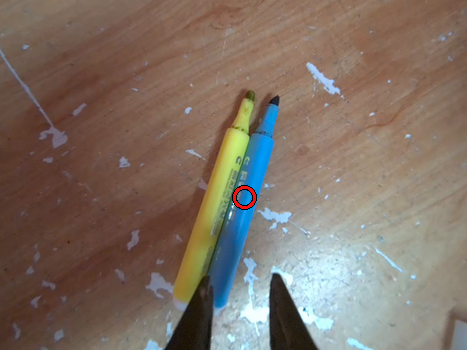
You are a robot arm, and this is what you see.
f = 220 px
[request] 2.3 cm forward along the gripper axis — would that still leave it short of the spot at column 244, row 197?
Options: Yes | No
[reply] Yes
